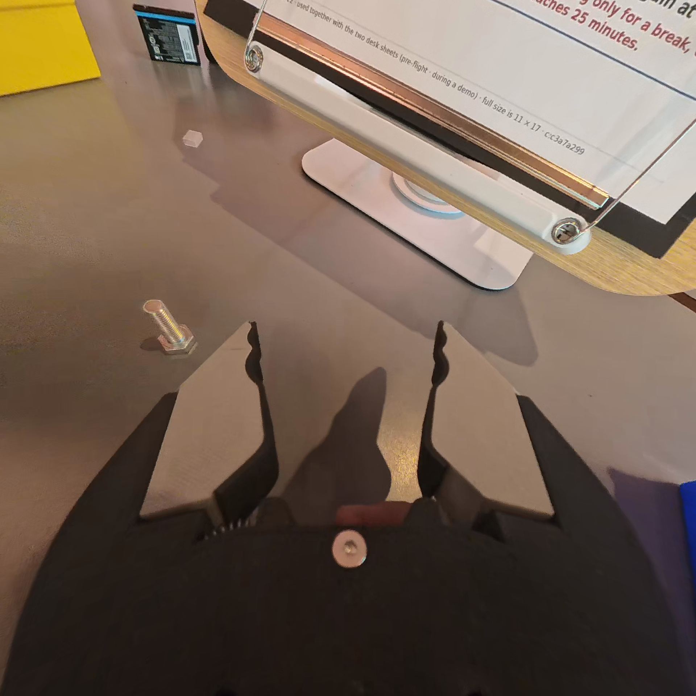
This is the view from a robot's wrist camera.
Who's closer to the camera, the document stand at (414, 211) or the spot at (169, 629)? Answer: The spot at (169, 629)
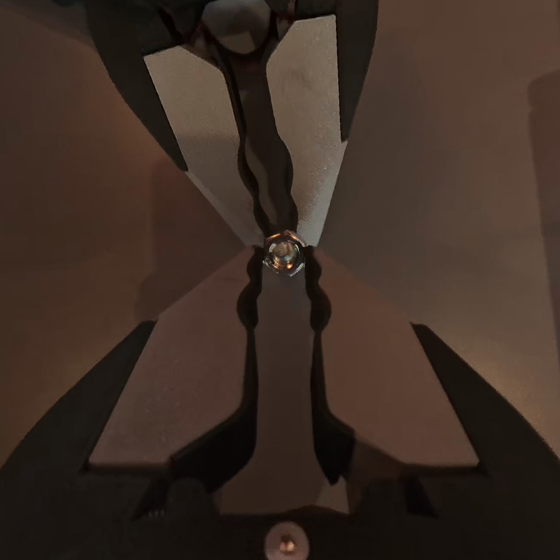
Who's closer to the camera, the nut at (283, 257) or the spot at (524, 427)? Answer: The spot at (524, 427)
